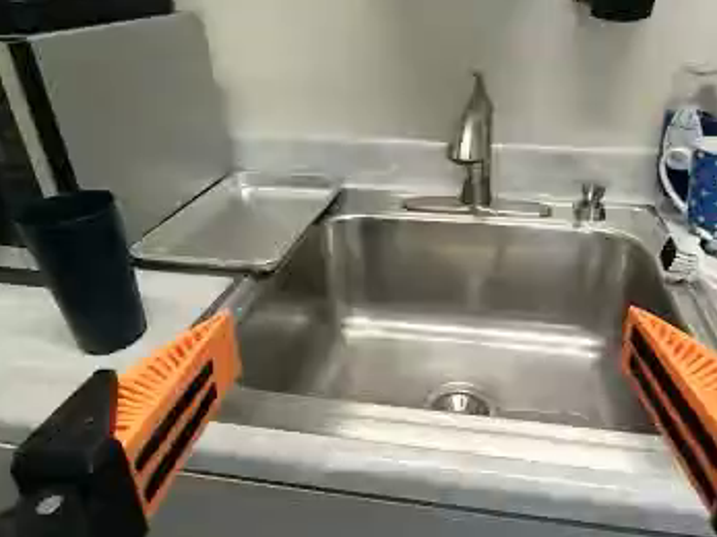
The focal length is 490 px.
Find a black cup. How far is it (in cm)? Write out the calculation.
Location: (83, 271)
Endpoints: (57, 197), (129, 341)
Size in the image = √((129 - 57)² + (341 - 197)²) = 161 px
Real size ≈ 17.7 cm
Depth = focal length · real size / size in the image = 490 · 17.7 / 161 = 53.9 cm
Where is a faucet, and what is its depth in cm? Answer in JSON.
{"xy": [474, 141], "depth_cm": 80.1}
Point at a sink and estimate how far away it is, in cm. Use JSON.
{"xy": [366, 354], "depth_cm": 84.3}
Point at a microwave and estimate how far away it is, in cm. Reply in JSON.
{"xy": [118, 120], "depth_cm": 66.9}
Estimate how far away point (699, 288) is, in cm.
65.0
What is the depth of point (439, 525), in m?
0.444
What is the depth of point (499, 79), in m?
0.887
